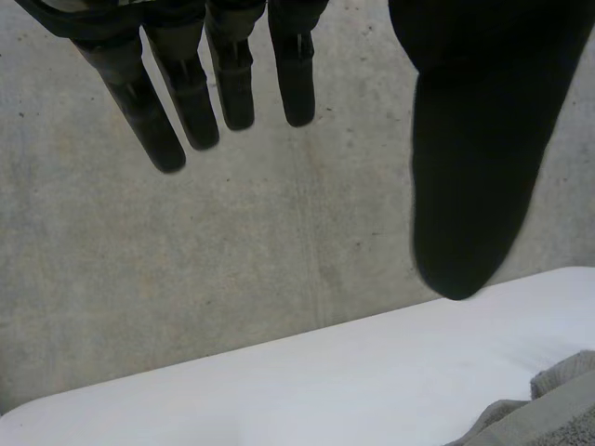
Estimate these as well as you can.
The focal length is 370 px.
I need to know if the spot at pixel x=390, y=391 is closer than 100 cm to the camera. -> Yes
camera to the spot at pixel x=268, y=415 distance pls
Give it in centimeters. Just the number. -> 46.7
Give the depth of the spot at pixel x=152, y=291 relative to the camera. Give it in centimeters. Just the number. -> 65.3
Find the real distance, not the image one, between the spot at pixel x=390, y=391 and the spot at pixel x=283, y=271. Give it in centimeters. Just the number. -> 30.7
Distance of the spot at pixel x=152, y=291 relative to the spot at pixel x=268, y=415 (centimeters)? Just the number. -> 31.6
I need to know if the spot at pixel x=350, y=203 is closer than 30 cm to the camera. -> No
